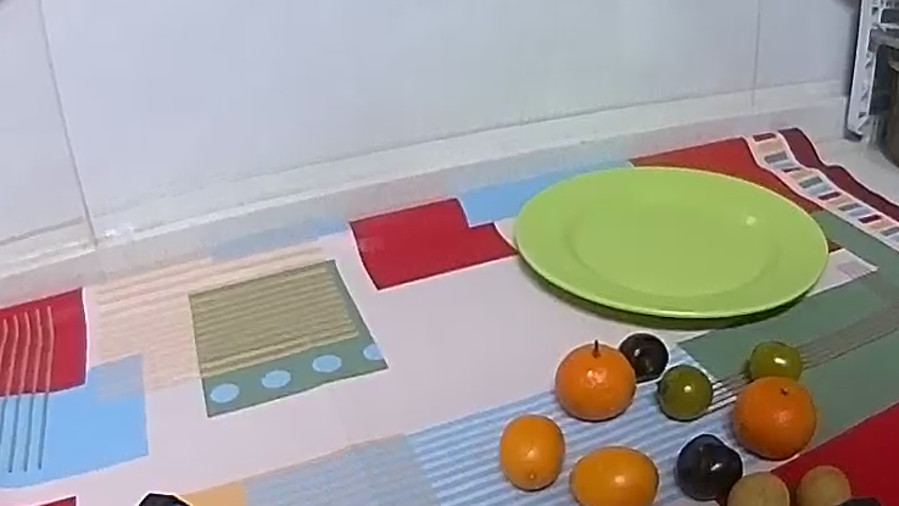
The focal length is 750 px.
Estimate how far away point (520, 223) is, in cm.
52.7
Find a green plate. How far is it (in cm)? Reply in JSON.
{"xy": [637, 239], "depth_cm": 53.1}
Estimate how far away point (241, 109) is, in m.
0.490
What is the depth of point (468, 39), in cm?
53.8
